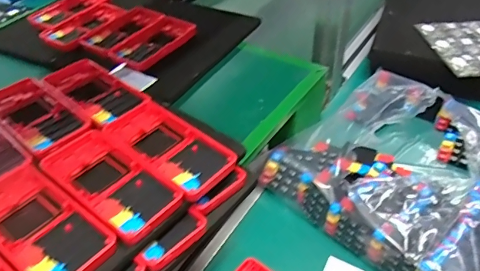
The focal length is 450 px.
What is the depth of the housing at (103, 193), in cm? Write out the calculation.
Endpoints: (68, 143), (160, 224)
Real size ≈ 10.5 cm
Size in the image = √((160 - 68)² + (224 - 143)²) = 123 px
Depth = focal length · real size / size in the image = 450 · 10.5 / 123 = 38.4 cm
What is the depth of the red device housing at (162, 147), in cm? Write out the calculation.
Endpoints: (134, 109), (219, 183)
Real size ≈ 10.5 cm
Size in the image = √((219 - 134)² + (183 - 109)²) = 113 px
Depth = focal length · real size / size in the image = 450 · 10.5 / 113 = 41.8 cm
